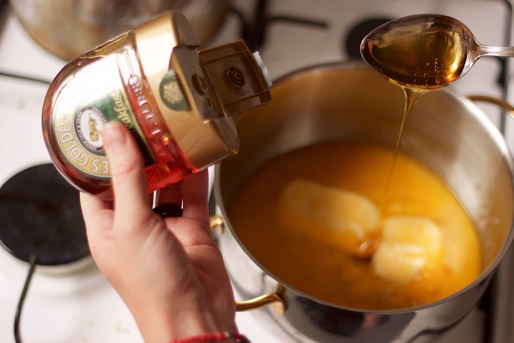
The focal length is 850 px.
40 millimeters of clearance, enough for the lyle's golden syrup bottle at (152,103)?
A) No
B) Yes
A
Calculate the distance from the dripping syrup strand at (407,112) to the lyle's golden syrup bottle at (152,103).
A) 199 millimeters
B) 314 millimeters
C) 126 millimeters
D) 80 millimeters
A
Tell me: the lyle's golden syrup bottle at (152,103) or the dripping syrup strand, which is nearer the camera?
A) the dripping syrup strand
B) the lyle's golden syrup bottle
B
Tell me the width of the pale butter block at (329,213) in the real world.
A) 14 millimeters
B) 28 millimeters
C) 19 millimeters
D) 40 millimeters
D
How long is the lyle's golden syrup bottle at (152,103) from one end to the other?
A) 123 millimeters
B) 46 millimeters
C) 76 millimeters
A
